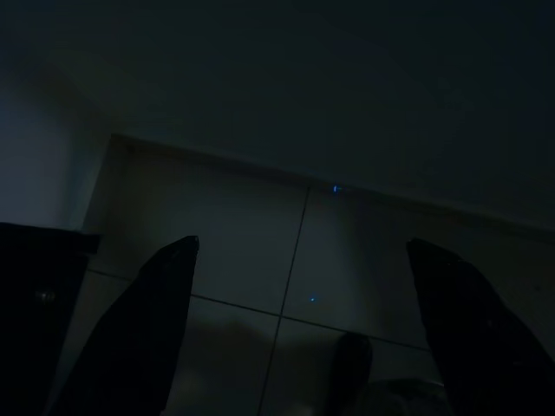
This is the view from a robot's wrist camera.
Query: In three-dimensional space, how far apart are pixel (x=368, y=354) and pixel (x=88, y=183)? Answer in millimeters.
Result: ~581 millimeters.
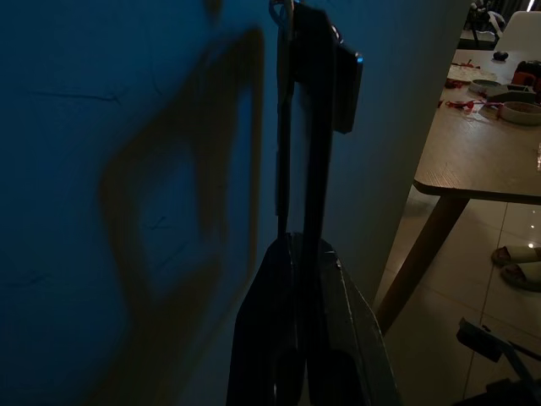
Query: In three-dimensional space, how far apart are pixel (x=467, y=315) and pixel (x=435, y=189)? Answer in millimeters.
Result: ~631 millimeters.
